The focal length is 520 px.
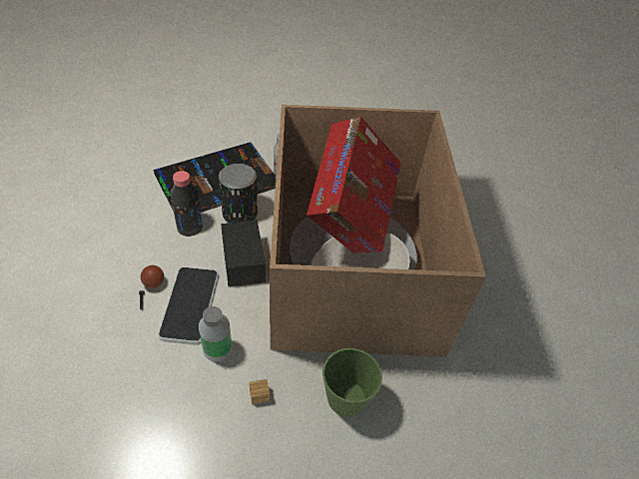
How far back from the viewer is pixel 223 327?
809mm

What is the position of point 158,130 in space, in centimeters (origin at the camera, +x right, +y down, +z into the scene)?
(-39.8, -27.0, 126.7)

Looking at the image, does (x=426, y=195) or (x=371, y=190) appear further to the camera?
(x=426, y=195)

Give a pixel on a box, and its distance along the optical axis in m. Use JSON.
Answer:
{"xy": [243, 253], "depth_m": 0.947}

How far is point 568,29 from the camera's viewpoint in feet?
5.768

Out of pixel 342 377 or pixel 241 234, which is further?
pixel 241 234

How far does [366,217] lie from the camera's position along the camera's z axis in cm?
91.5

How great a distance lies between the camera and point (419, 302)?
0.782 m

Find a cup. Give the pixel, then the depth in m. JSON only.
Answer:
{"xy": [350, 380], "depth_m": 0.849}

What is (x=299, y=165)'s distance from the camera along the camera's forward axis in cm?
108.9

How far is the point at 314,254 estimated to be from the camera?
1.020 meters

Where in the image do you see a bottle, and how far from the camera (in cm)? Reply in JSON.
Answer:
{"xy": [186, 205], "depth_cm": 97.7}

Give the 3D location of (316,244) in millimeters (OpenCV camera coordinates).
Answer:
(-7, 11, 1038)

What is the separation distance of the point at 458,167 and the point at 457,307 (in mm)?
541

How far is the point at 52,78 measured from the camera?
4.571ft

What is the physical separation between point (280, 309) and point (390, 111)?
448 millimetres

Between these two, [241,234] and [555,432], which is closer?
[555,432]

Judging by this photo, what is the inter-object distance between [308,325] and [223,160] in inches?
20.68

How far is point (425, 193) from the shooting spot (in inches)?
41.37

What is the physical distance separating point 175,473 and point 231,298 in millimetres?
312
